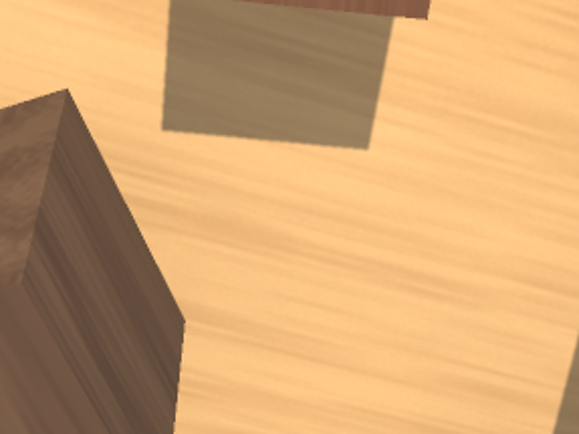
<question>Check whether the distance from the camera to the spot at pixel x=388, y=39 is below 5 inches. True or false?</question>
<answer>False</answer>
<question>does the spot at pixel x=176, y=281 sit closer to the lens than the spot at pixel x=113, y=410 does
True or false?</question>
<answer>False</answer>
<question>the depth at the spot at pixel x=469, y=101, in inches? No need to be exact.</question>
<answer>9 inches</answer>
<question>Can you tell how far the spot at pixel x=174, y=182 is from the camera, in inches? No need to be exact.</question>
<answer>10 inches</answer>
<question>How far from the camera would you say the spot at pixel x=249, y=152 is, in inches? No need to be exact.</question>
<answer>10 inches</answer>
